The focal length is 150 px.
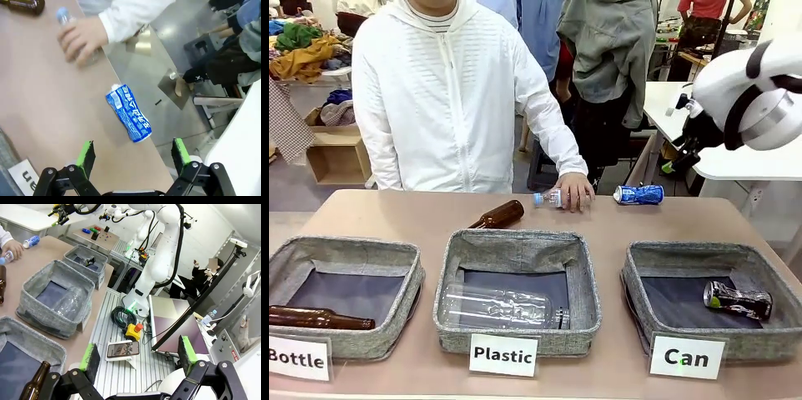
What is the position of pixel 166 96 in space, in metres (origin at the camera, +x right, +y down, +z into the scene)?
(0.362, -0.044, 1.453)

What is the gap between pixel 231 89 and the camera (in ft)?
4.046

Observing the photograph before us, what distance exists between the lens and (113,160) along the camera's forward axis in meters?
0.317

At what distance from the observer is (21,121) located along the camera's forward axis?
258 mm

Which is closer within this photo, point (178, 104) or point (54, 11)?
point (54, 11)

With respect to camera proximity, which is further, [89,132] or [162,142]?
[162,142]

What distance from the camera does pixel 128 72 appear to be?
4.411ft

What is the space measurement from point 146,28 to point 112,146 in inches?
59.82

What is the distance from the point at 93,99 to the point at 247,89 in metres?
1.515

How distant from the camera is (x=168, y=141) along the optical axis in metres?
1.363

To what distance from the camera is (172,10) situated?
1.824 m

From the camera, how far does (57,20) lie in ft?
1.055

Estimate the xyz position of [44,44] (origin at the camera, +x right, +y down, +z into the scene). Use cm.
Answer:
(-21.4, -14.0, 30.3)

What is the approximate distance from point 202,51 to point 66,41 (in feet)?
6.134

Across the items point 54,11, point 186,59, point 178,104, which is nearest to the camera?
point 54,11

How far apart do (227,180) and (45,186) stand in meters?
0.120

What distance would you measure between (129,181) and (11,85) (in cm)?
36.3

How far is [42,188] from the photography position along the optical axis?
0.235 feet

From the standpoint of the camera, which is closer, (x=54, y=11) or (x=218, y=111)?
(x=54, y=11)

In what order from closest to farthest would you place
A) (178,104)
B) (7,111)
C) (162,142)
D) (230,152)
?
1. (7,111)
2. (230,152)
3. (162,142)
4. (178,104)

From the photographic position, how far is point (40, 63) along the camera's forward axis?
29.4cm

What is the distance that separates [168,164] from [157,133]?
344mm

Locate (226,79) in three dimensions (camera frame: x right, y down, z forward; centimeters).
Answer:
(67.0, -14.7, 86.8)
